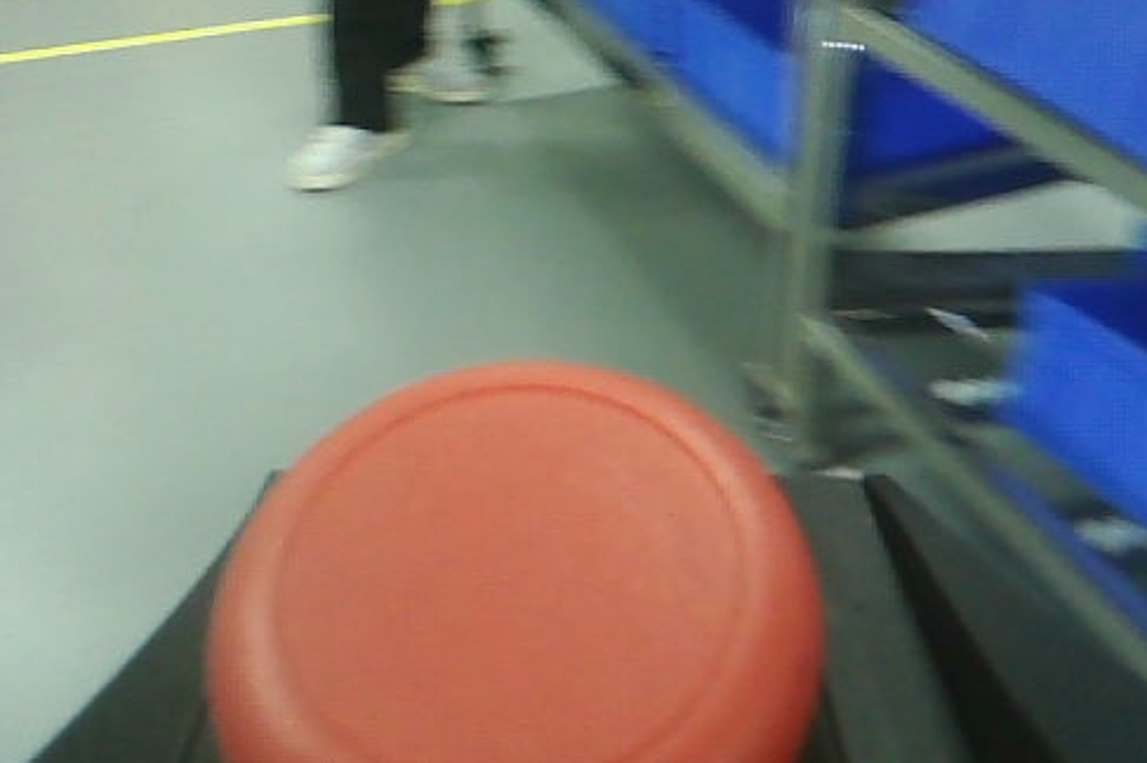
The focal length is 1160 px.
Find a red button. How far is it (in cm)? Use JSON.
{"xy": [516, 606], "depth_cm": 7.5}
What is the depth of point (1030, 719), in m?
0.075
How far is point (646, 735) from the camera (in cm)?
6.9
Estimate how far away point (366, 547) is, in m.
0.080
